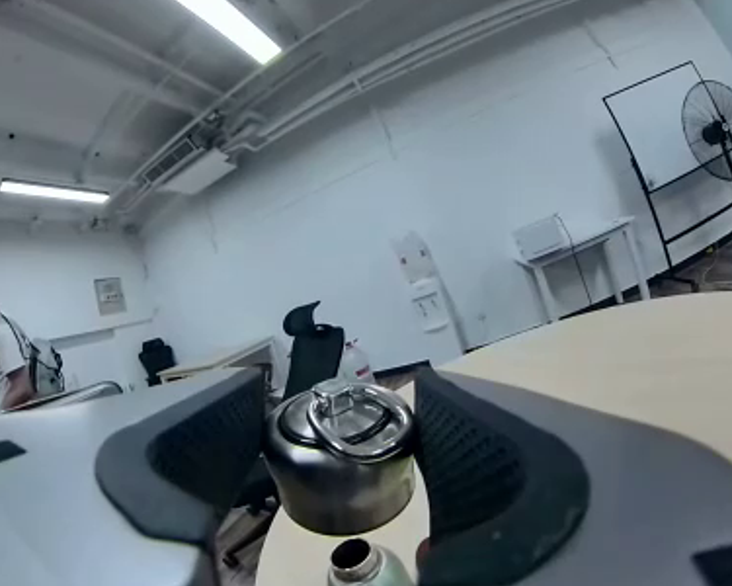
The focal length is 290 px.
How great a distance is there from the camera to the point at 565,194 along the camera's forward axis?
7.381 feet

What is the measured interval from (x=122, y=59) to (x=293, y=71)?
5.230ft

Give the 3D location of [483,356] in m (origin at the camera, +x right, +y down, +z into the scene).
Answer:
(0.338, 0.191, 0.853)

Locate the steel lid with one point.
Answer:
(340,415)

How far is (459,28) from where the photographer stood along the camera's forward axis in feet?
5.771

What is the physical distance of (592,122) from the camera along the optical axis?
6.694 feet

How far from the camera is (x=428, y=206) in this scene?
260.9cm

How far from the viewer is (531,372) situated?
0.651 metres

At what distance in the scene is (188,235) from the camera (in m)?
3.559

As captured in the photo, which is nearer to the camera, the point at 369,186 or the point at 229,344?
the point at 369,186

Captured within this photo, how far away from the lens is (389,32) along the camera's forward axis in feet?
7.492

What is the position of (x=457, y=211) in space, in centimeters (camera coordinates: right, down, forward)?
(83.9, -70.6, 254.5)

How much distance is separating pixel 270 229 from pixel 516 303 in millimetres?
2615

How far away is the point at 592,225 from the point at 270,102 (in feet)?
11.489

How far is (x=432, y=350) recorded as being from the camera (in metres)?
2.601

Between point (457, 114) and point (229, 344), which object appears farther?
point (229, 344)

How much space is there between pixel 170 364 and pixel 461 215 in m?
4.345

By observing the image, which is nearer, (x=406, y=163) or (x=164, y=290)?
(x=406, y=163)
